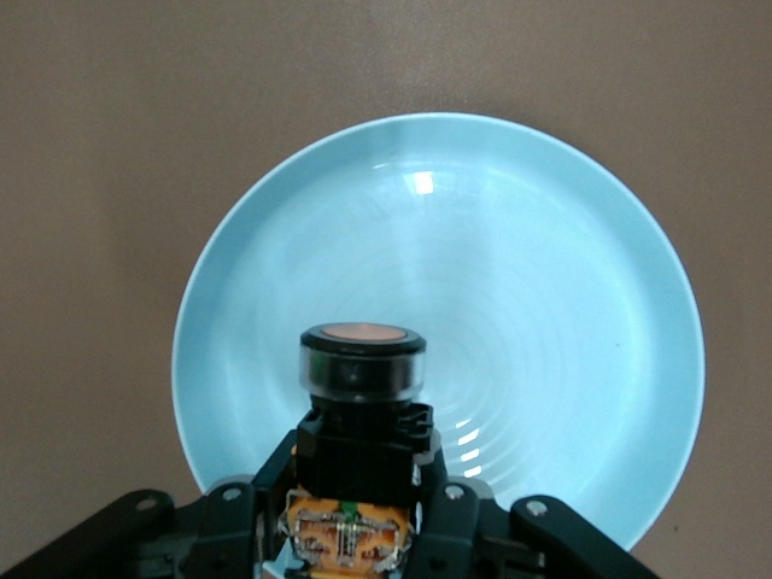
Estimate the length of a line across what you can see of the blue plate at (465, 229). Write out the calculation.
Actual span ~ 17.7 cm
Opposite edges: (190, 281), (702, 352)
Span in pixels = sqrt((702 - 190)**2 + (352 - 281)**2) = 517 px
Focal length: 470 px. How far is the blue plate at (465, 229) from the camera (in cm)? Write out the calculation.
Depth = focal length * actual span / span in pixels = 470 * 17.7 / 517 = 16.1 cm
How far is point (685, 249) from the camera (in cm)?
17.6
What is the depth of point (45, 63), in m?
0.17
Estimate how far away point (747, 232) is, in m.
0.17
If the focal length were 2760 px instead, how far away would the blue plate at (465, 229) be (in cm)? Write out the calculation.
Depth = focal length * actual span / span in pixels = 2760 * 17.7 / 517 = 94.5 cm
